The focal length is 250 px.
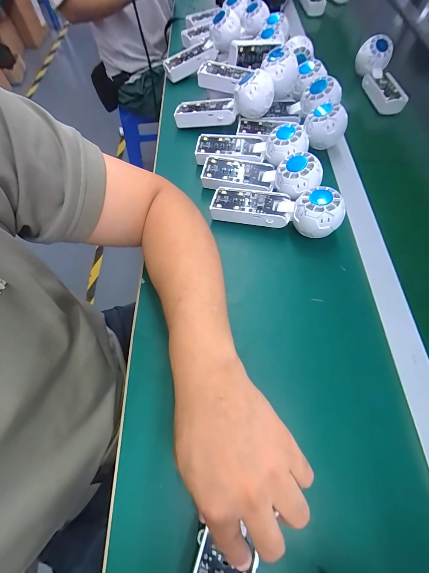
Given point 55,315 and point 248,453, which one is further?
point 55,315

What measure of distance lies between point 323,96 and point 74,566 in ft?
2.54

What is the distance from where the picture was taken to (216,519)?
15.4cm

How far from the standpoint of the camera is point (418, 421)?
0.845ft

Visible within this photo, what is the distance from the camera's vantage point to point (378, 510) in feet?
0.75

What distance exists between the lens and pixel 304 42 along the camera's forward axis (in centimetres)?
46.1

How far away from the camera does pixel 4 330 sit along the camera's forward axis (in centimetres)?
19.5

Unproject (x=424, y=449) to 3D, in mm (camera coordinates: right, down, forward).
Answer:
(204, 159, 243)

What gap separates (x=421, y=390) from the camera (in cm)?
27.1

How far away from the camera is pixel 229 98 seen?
0.43 meters

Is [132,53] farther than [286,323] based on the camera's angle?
Yes

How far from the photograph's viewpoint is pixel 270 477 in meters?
0.17

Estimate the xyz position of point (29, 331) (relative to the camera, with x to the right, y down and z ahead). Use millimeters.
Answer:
(-158, 38, 212)

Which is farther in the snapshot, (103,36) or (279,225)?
(103,36)

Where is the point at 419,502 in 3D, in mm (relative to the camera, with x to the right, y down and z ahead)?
(183, 192, 222)

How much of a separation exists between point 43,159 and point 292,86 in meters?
0.43

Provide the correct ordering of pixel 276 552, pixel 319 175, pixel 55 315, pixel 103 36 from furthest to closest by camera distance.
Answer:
pixel 103 36 → pixel 319 175 → pixel 55 315 → pixel 276 552

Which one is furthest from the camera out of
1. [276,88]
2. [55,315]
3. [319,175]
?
[276,88]

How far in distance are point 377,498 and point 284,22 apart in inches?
32.44

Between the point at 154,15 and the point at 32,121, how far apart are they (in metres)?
0.85

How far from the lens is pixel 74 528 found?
1.132 ft

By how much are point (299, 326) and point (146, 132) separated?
119.2cm

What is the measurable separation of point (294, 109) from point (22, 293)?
0.49m
